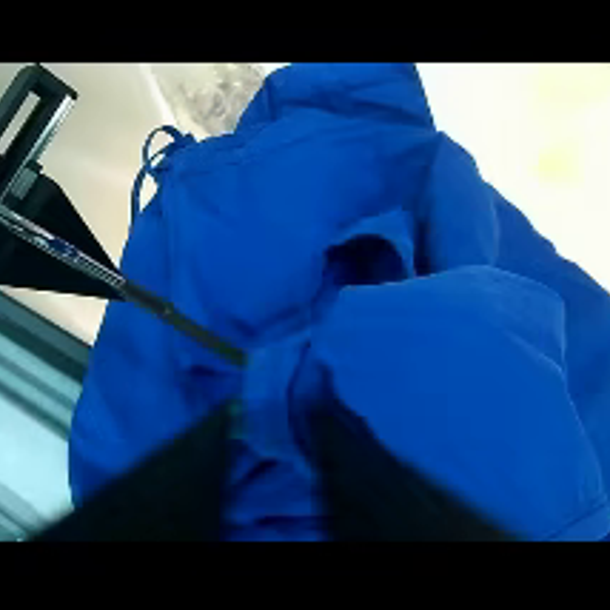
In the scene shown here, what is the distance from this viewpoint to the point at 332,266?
434mm

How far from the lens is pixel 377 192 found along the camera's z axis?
440 mm

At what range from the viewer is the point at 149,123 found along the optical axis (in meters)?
0.525

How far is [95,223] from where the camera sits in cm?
53.9

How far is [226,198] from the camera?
1.466 feet

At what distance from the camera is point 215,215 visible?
0.447 metres

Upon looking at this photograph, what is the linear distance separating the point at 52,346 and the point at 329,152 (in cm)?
29.0

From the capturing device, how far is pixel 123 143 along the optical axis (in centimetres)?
53.2

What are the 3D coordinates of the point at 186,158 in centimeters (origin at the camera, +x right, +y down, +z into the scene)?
(-8.4, -10.4, 46.4)

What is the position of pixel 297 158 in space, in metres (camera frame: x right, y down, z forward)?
(-0.005, -0.097, 0.439)

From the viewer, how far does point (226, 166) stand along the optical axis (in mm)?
450

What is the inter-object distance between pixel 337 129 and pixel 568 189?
0.154 metres

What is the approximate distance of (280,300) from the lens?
0.429 meters

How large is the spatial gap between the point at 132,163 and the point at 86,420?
210mm

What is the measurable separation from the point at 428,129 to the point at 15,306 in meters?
0.374

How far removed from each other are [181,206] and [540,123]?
0.808 feet

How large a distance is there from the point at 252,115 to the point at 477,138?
0.161 m

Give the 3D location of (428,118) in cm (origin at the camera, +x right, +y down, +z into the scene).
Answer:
(8.4, -12.7, 45.7)
